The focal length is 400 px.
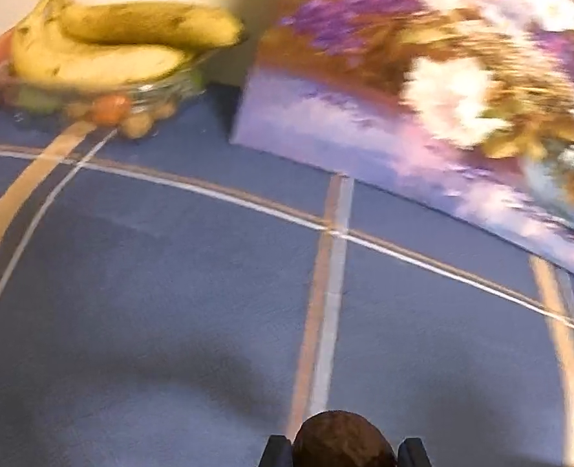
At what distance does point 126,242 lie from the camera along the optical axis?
0.23m

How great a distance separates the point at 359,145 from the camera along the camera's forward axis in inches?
11.95

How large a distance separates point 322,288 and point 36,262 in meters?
0.18

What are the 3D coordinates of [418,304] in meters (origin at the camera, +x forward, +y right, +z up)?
(0.246, 0.086, -0.045)

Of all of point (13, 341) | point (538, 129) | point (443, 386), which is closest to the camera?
point (13, 341)

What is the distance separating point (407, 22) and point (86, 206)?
24.6 centimetres

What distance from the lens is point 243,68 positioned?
0.38 m

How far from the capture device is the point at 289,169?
307mm

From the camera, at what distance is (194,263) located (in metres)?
0.23

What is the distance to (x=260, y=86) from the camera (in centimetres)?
28.8

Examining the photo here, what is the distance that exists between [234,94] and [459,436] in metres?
0.35

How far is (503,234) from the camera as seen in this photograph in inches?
12.71

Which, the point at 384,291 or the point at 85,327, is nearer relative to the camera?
the point at 85,327

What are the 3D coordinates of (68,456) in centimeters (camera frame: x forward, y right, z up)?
(14.3, -10.7, -9.3)

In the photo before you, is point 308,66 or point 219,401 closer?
point 219,401

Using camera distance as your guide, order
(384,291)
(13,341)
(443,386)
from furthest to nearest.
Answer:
(384,291) > (443,386) > (13,341)

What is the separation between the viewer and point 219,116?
34.0 centimetres

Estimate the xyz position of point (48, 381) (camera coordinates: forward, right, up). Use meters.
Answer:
(0.164, -0.123, -0.064)

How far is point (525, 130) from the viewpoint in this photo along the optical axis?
0.27 meters

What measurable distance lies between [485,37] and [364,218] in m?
0.17

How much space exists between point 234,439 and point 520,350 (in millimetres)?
209

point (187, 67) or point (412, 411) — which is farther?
point (187, 67)

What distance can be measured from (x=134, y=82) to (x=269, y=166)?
0.413ft
